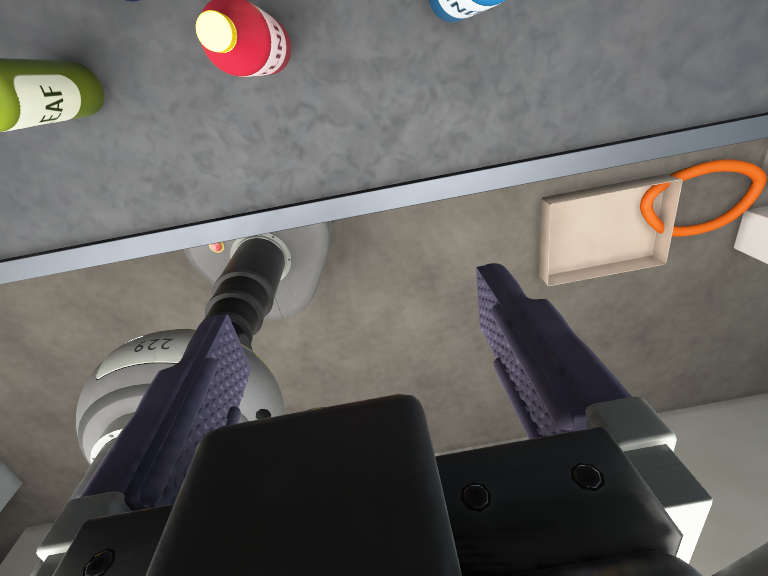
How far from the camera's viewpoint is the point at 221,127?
2.078ft

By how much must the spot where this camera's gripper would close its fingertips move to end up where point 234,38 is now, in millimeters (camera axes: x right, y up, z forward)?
(-129, 244, 213)

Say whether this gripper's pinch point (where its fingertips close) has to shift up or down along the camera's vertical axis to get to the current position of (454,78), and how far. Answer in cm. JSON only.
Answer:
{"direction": "up", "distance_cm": 34.1}

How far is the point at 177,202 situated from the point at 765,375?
2894 millimetres

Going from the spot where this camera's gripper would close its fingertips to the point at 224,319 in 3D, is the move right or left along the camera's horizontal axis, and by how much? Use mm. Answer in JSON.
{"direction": "left", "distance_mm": 49}

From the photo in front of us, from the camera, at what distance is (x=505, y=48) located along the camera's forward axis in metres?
0.61

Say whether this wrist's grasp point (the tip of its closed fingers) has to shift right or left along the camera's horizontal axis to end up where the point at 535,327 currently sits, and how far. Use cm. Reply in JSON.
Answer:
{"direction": "right", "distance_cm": 5.2}

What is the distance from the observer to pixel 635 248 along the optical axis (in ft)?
5.61

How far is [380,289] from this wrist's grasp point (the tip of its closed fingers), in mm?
1557

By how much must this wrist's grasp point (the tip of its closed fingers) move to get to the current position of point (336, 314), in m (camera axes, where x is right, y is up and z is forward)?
(-0.199, -0.104, 1.600)

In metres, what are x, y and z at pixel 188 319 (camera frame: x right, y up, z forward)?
(-0.840, -0.135, 1.713)

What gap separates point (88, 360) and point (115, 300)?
366mm

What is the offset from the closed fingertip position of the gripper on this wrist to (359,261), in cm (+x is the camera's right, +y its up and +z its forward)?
(-9.1, 12.2, 148.5)

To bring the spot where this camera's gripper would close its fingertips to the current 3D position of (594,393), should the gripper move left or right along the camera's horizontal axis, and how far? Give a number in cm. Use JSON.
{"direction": "right", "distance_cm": 5.6}

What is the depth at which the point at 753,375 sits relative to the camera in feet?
7.04

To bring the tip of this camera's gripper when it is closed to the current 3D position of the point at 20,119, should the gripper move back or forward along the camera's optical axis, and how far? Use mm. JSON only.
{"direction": "forward", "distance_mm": 295}

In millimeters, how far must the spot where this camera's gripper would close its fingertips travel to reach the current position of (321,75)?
570

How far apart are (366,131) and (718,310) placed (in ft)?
6.87

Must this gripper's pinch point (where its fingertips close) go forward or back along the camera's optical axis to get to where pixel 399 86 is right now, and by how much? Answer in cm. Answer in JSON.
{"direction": "forward", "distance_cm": 46.7}

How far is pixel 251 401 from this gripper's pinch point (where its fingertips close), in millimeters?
561
